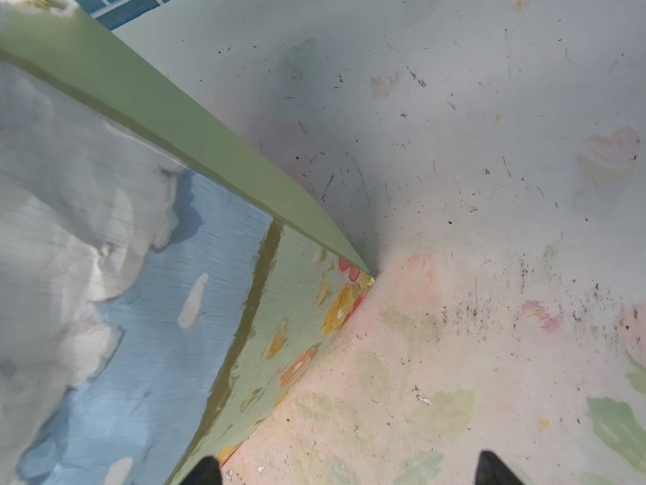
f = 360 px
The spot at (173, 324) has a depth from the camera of 14 cm.
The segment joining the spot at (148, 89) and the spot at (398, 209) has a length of 22 cm.
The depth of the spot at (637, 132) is 27 cm.
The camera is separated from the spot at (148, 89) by 14 cm.
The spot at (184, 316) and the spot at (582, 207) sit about 29 cm from each other.
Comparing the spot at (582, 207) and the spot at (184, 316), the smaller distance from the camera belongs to the spot at (184, 316).
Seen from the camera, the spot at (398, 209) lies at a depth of 32 cm.
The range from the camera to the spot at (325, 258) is 22 cm.
